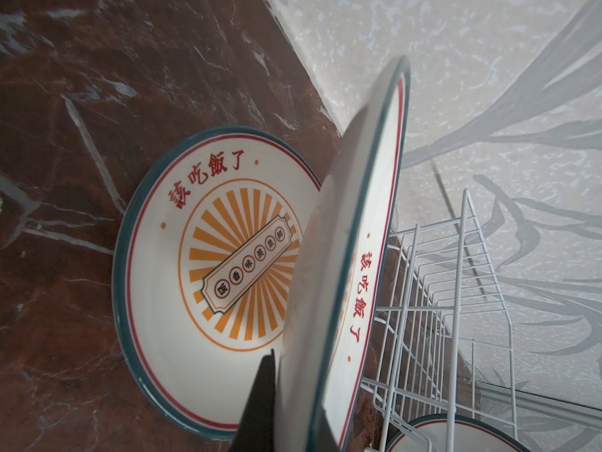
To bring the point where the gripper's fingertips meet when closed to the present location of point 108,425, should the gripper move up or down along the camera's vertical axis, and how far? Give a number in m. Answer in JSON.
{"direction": "down", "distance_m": 0.051}

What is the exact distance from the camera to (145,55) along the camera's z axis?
6.60 inches

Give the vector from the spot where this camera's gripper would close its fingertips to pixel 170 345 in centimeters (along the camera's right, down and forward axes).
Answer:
(-6.8, 1.3, 4.4)

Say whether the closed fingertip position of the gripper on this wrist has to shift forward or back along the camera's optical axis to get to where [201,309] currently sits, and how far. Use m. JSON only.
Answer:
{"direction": "forward", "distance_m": 0.070}

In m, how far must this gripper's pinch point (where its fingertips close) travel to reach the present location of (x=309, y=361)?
0.038

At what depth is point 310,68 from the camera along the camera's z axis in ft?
1.125

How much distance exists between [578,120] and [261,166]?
13.58 inches

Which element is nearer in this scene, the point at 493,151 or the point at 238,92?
the point at 238,92

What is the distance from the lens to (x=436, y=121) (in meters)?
0.341

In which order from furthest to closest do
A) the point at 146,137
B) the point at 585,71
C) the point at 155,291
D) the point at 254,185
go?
1. the point at 585,71
2. the point at 254,185
3. the point at 146,137
4. the point at 155,291

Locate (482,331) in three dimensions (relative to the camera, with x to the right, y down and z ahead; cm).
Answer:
(43.7, 23.9, 64.4)

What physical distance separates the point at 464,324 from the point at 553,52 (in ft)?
1.871

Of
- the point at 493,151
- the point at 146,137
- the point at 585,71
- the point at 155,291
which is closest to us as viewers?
the point at 155,291

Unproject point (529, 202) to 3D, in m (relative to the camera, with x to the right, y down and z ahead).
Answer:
(0.316, -0.031, 0.374)

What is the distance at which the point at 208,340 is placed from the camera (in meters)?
0.165

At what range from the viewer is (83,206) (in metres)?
0.133

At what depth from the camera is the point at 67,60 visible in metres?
0.135

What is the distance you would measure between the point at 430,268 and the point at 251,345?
460 mm

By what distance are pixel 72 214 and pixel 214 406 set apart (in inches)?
5.16

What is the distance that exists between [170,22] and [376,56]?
0.758 feet

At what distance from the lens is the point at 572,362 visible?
1.979ft

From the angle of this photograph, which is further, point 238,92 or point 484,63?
point 484,63

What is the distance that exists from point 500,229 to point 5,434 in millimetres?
556

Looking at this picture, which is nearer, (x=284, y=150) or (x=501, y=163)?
(x=284, y=150)

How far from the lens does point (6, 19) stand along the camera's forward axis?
0.388 feet

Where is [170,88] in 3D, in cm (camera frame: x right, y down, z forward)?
(-9.6, -9.4, 17.8)

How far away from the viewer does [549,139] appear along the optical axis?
1.028 feet
